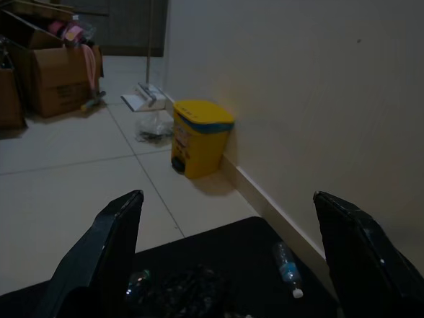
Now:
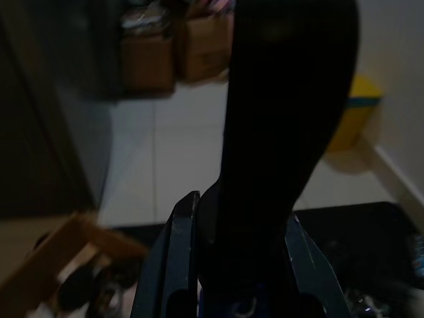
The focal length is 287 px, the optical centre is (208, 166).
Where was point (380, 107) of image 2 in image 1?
[235, 132]
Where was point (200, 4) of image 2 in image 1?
[46, 34]
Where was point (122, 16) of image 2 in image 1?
out of view
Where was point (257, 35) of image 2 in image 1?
moved
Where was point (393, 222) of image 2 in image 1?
[261, 235]
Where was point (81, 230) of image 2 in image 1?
out of view
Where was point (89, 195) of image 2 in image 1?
out of view
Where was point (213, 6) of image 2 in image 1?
[64, 37]
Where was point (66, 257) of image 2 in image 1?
out of view
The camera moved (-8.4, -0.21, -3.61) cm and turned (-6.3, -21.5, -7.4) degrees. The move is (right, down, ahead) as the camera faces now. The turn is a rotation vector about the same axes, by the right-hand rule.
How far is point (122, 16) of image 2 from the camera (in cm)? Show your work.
Same point in image 1: out of view, so can't triangulate
Estimated depth: about 114.9 cm
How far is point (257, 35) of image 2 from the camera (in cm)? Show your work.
Same point in image 1: it moved, so can't triangulate
Estimated depth: about 6.1 cm
